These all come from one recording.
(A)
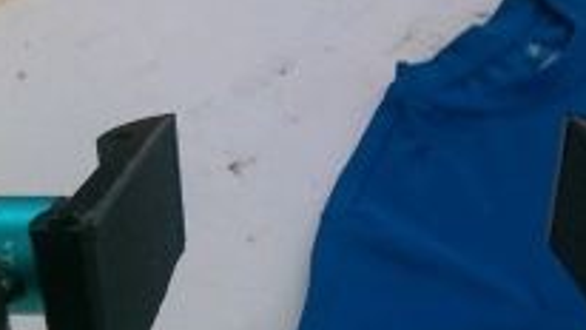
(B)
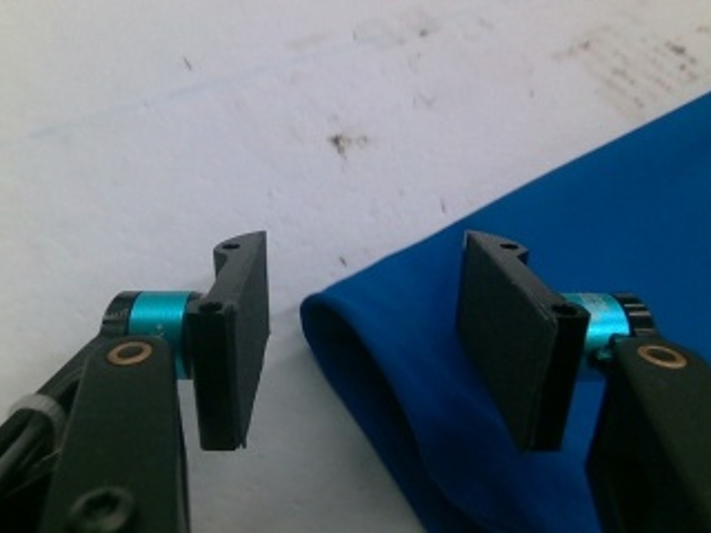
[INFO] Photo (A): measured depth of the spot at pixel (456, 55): 32.2 cm
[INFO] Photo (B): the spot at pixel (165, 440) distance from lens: 5.3 cm
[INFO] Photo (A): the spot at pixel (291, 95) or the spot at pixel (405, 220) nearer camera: The spot at pixel (405, 220)
